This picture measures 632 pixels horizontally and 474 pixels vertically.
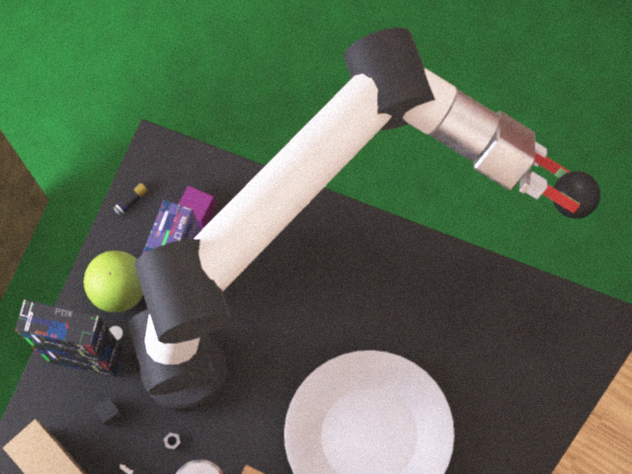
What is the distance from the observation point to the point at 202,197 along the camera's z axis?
2203 mm

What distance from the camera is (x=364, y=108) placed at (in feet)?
6.20

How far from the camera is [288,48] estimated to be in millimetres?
3131

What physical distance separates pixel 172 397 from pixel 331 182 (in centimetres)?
99.1

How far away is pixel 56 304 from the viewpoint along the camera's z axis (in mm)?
2213

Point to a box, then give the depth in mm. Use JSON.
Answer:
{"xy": [70, 338], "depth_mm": 2008}

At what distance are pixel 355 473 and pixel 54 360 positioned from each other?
16.28 inches

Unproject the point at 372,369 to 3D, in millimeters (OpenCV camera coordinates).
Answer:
(73, 170, 2150)

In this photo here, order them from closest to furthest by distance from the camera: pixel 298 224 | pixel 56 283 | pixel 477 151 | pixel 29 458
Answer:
pixel 477 151
pixel 29 458
pixel 298 224
pixel 56 283

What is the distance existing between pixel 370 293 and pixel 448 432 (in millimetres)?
211

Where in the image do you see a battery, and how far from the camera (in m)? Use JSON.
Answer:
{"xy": [130, 199], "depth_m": 2.233}

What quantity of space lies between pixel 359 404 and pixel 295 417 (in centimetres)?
8.4

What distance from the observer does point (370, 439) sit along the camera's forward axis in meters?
2.13

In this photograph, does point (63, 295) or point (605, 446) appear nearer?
point (605, 446)

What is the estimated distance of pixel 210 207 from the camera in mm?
2212

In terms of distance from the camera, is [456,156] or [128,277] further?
[456,156]

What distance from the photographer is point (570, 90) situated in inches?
121.07

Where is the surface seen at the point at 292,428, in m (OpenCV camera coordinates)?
(-0.029, 0.242, 2.129)

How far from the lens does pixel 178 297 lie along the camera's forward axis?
179.6cm
